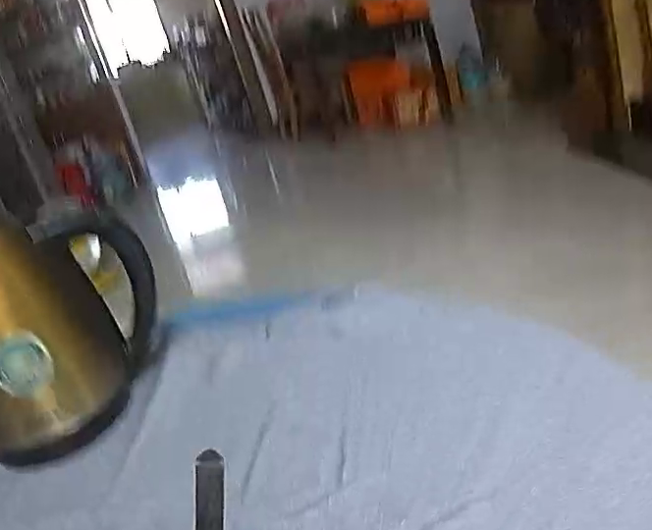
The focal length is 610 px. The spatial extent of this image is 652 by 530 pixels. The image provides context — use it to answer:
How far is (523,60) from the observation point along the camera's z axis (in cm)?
429.7

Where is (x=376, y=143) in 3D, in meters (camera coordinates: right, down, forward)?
(0.325, -0.750, 3.665)

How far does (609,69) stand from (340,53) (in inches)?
72.43

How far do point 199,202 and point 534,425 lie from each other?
3026 mm

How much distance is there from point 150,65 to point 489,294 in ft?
11.043

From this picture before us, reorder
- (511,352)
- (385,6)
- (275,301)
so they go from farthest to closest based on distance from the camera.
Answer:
(385,6)
(275,301)
(511,352)

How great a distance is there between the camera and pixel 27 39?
3734 mm

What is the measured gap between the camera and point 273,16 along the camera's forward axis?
3.985 meters

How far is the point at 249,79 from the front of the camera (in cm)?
428.0

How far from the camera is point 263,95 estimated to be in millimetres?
4287

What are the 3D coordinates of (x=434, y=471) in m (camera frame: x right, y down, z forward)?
(0.076, 0.133, 0.382)

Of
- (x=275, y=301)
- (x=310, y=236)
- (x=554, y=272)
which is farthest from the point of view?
(x=310, y=236)

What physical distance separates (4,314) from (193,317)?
249 mm

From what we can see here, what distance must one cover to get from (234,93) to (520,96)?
85.40 inches

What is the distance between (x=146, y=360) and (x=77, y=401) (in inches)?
4.95

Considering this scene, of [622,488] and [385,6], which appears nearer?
[622,488]

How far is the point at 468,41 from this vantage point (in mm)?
4490

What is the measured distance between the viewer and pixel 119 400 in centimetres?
51.5

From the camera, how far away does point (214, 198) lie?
3291 millimetres

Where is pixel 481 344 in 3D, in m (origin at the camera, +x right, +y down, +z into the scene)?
(0.135, 0.063, 0.506)

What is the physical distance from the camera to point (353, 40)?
3720 mm

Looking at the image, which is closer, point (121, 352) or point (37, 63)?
point (121, 352)
